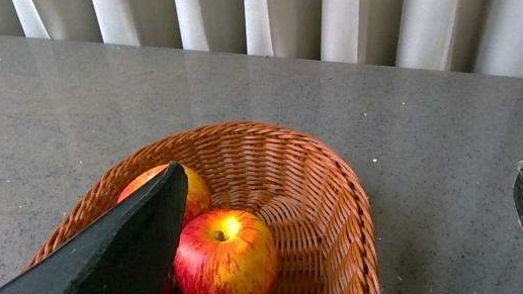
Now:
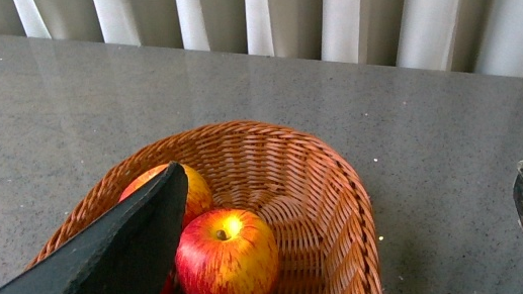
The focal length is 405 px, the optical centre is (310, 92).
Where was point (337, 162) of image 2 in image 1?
[336, 162]
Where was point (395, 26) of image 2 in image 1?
[394, 27]
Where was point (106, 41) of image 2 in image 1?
[105, 42]
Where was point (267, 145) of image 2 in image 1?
[266, 146]
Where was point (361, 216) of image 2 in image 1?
[360, 217]
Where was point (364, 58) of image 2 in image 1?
[363, 58]
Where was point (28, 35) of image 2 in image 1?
[27, 36]
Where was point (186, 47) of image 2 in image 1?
[185, 48]
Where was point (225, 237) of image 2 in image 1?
[223, 238]
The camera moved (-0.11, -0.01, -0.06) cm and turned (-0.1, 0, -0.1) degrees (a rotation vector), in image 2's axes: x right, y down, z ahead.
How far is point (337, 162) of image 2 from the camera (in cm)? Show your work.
In image 1: (336, 162)
Lens distortion: small
Without the rotation = (336, 162) rotated by (0.1, 0, 0.1) degrees = (336, 161)
Shift in x = 336 − 337 = -1 px, too small to triangulate
Estimated depth ≈ 35.5 cm
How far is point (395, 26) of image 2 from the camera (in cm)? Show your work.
In image 1: (394, 27)
Lens distortion: small
Without the rotation = (394, 27) rotated by (0.1, 0, 0.1) degrees = (394, 26)
Shift in x = 394 − 395 = -1 px, too small to triangulate
Estimated depth ≈ 67.4 cm
